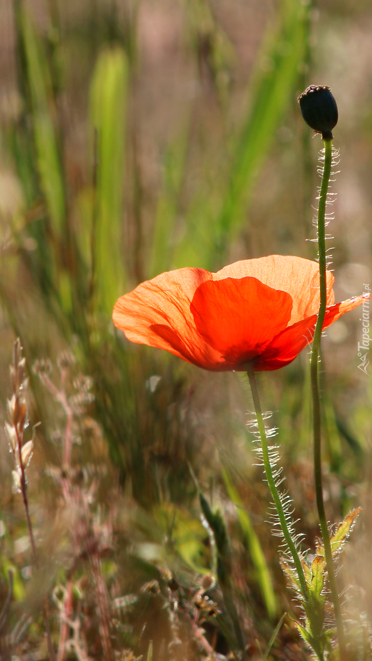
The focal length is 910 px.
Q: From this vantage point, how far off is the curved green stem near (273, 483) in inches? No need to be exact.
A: ~9 inches
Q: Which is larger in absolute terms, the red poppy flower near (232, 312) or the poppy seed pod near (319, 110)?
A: the red poppy flower
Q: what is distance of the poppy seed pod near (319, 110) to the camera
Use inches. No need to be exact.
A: ~8 inches
